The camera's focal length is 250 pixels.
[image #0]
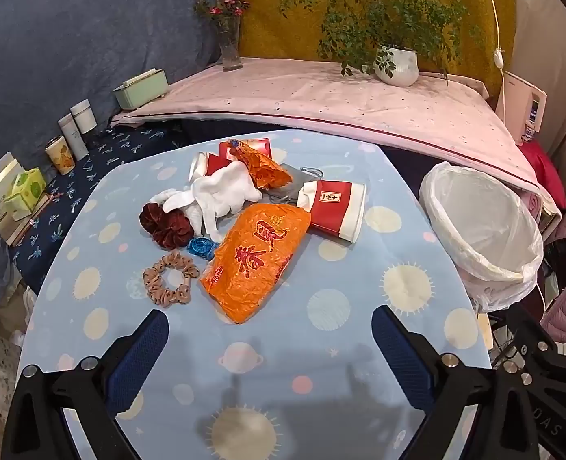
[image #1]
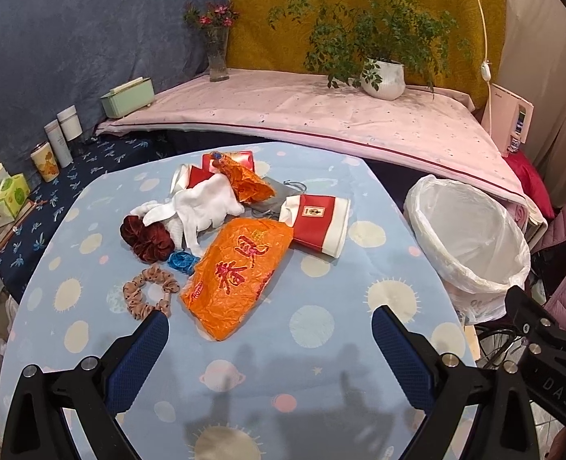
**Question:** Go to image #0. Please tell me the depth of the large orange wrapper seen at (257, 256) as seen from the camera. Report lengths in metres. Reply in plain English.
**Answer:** The camera is separated from the large orange wrapper seen at (257, 256) by 0.261 m.

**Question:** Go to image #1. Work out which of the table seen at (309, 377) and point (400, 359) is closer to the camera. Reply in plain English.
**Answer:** Between point (400, 359) and the table seen at (309, 377), the nearer to the camera turns out to be point (400, 359).

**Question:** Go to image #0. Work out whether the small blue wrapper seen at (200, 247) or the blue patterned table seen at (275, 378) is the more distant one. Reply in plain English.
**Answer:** Depth comparison of the small blue wrapper seen at (200, 247) and the blue patterned table seen at (275, 378): the farther is the small blue wrapper.

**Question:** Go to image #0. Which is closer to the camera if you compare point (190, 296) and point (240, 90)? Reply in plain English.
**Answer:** In the comparison between point (190, 296) and point (240, 90), the closer to the camera is point (190, 296).

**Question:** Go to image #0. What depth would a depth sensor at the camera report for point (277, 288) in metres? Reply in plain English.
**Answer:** The camera sees point (277, 288) at a depth of 0.270 m.

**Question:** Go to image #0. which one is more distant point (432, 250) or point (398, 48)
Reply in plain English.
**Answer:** Comparing point (432, 250) with point (398, 48), the object at greater depth is point (398, 48).

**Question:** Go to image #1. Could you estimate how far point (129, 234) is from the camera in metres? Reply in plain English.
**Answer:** Measured from the camera, point (129, 234) is 0.290 m away.

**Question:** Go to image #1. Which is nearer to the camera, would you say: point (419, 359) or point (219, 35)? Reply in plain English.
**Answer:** Of point (419, 359) and point (219, 35), the camera is closer to point (419, 359).

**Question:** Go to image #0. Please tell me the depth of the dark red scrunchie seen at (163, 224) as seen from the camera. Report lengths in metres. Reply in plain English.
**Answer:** The depth of the dark red scrunchie seen at (163, 224) is 0.293 m.

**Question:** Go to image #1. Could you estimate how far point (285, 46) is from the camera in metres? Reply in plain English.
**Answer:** Looking through the camera, point (285, 46) is about 0.939 m away.

